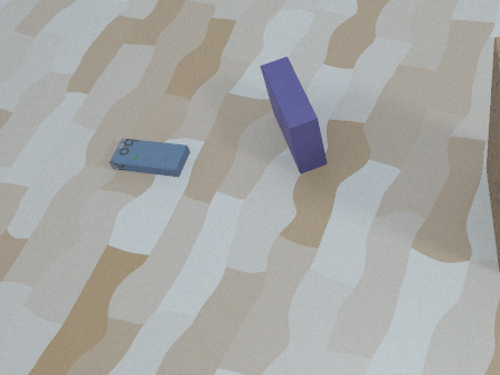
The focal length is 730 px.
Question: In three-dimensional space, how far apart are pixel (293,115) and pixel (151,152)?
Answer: about 113 mm

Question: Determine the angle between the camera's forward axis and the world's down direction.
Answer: about 40 degrees

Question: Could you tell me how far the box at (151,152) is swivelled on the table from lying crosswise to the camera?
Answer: about 18 degrees

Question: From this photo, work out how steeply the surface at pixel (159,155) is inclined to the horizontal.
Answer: about 0 degrees

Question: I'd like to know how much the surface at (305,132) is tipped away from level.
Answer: about 90 degrees

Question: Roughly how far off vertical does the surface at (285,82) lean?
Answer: about 90 degrees

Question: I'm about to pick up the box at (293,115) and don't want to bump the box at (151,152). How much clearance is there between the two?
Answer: about 64 mm

